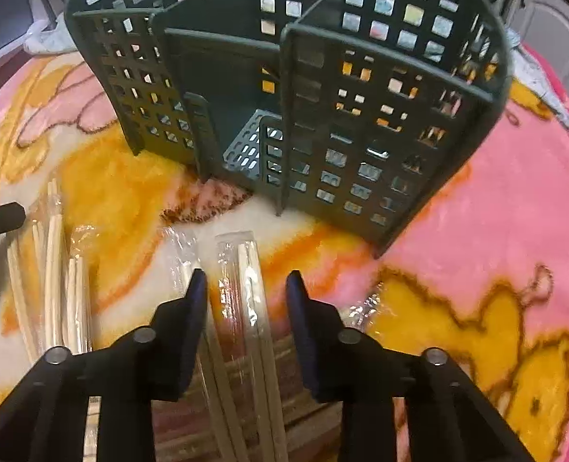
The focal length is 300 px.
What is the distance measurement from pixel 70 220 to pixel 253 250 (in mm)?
123

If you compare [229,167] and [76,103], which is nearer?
[229,167]

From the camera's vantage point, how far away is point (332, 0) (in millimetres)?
93

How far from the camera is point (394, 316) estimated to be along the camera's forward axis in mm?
141

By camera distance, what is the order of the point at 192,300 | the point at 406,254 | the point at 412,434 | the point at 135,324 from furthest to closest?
the point at 406,254 > the point at 135,324 > the point at 192,300 > the point at 412,434

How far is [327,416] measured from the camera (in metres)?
0.12

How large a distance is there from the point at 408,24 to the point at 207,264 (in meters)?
0.16

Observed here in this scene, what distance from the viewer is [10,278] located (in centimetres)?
13.5

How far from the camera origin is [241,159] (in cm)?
17.2

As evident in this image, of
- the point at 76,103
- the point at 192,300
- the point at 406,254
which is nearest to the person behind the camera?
the point at 192,300

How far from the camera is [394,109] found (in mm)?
80

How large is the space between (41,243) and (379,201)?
196mm

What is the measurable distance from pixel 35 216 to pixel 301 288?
0.19m

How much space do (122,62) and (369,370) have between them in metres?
0.16

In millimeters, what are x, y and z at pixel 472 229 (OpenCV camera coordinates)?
(120, 2, 163)

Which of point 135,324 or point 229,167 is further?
point 229,167

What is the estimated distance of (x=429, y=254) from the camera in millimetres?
156

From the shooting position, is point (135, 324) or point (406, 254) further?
point (406, 254)

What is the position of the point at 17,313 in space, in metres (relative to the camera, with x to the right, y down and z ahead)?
(-0.162, 0.057, 0.124)

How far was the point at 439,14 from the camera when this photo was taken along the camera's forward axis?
0.306ft

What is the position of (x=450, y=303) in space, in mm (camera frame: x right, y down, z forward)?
(93, 42, 144)

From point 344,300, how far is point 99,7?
0.643 ft

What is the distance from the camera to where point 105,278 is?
142 millimetres
